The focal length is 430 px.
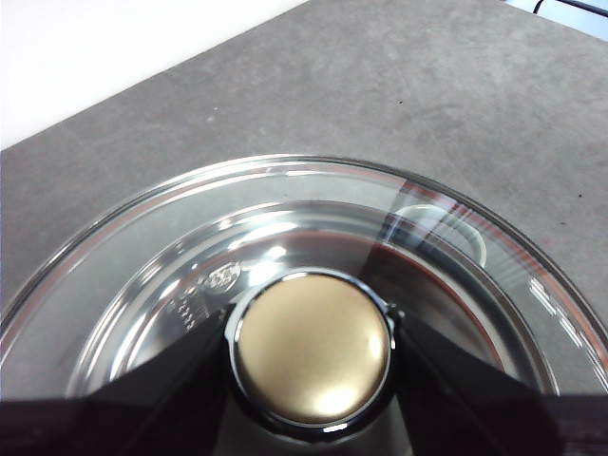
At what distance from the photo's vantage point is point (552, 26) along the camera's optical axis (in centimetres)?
72.3

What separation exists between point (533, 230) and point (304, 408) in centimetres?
43.1

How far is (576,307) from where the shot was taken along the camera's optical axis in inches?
6.04

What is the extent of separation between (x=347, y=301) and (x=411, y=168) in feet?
1.397

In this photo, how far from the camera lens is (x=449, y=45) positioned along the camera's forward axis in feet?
2.253

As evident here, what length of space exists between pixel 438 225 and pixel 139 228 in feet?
0.400

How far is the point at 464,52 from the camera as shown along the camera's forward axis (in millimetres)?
672

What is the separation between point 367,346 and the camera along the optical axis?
4.12 inches

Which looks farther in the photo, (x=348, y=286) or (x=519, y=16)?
(x=519, y=16)

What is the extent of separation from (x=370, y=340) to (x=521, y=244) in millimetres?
95

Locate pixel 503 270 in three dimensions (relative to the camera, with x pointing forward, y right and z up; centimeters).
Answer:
(16.5, 7.3, -1.6)

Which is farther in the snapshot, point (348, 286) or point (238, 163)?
point (238, 163)

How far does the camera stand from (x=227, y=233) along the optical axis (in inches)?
7.09

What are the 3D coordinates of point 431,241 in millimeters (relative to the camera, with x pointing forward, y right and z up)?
(176, 49, -5)

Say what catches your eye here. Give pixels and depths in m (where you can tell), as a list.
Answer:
- glass (142,285)
- knob (313,348): 0.104 m

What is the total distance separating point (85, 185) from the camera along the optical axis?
1.622 feet

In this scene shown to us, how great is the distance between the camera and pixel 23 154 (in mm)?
529

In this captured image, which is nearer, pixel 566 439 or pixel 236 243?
pixel 566 439
